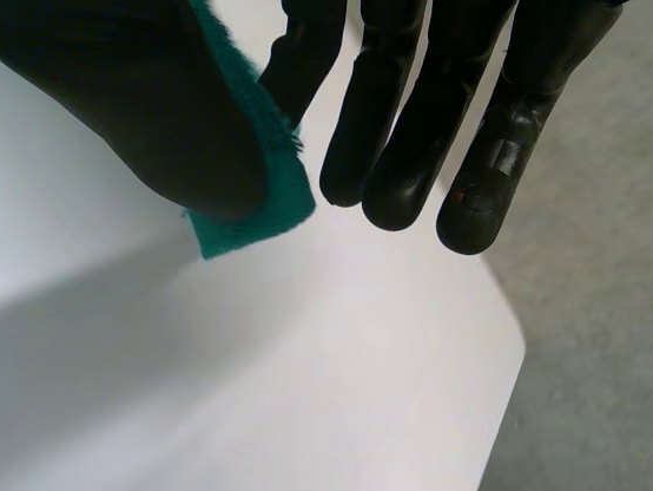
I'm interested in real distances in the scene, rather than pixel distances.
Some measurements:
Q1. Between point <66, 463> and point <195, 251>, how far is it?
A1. Approx. 15 centimeters.

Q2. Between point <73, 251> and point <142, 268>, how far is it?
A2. Approx. 4 centimeters.

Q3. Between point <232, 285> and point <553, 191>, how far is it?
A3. Approx. 50 centimeters.

